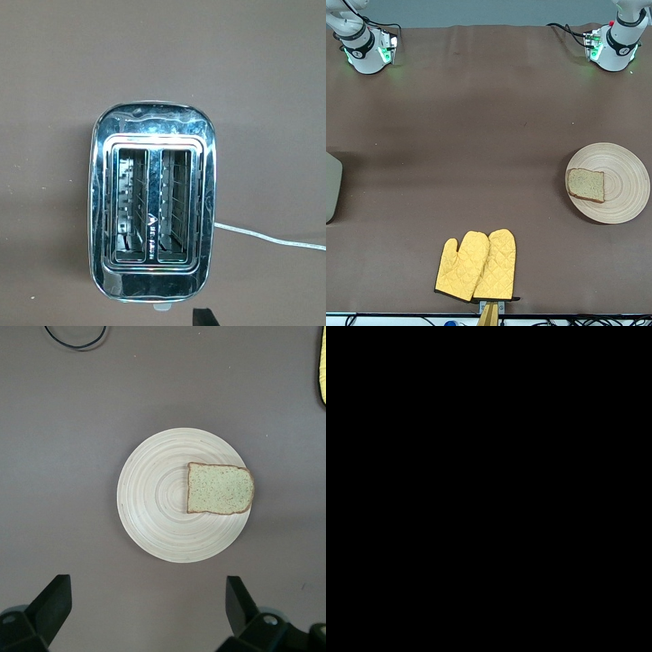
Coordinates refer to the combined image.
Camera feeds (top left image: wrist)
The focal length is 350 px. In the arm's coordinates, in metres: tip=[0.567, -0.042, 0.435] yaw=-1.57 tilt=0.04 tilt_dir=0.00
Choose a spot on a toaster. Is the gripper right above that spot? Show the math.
Toaster: at (152, 210)
Going straight down, the gripper lands at: (102, 222)
Offset right in the picture ~ 0.062 m
Offset up in the picture ~ 0.014 m
Picture right, in the arm's axes = (cos(yaw), sin(yaw)) = (cos(-1.57), sin(-1.57)) = (0.001, -1.000)
Picture up, in the arm's axes = (-sin(yaw), cos(yaw)) = (1.000, 0.001)
Move = offset right * picture right + offset up * picture up = 0.062 * (0.001, -1.000) + 0.014 * (1.000, 0.001) = (0.014, -0.062) m
Target = tip + move = (0.567, -0.042) + (0.014, -0.062) = (0.581, -0.104) m
Length of the move = sqrt(0.014**2 + (-0.062)**2) = 0.064 m
Lined up (within 0.02 m)? 0.064 >= 0.02, so no
